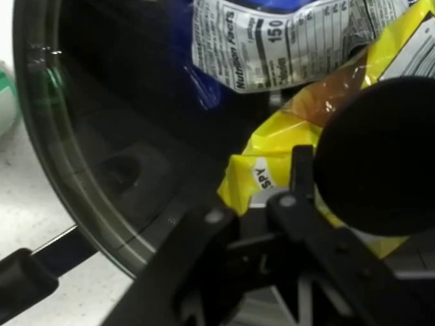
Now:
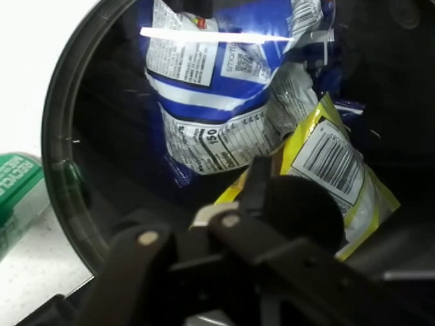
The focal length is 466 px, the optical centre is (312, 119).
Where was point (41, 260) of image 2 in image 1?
out of view
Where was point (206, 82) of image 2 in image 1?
out of view
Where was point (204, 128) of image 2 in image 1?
[263, 18]
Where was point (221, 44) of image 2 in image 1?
out of view
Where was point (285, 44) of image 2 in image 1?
out of view
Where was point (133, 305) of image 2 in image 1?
on the gripper
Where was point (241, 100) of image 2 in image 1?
out of view
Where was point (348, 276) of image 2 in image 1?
on the gripper
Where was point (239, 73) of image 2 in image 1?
out of view
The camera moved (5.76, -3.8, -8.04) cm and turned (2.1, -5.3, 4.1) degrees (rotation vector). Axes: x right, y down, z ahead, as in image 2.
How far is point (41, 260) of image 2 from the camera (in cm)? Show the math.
Same point in image 1: out of view, so can't triangulate
Estimated depth ≈ 37.0 cm
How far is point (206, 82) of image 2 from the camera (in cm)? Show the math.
Same point in image 1: out of view, so can't triangulate
Estimated depth ≈ 26.6 cm
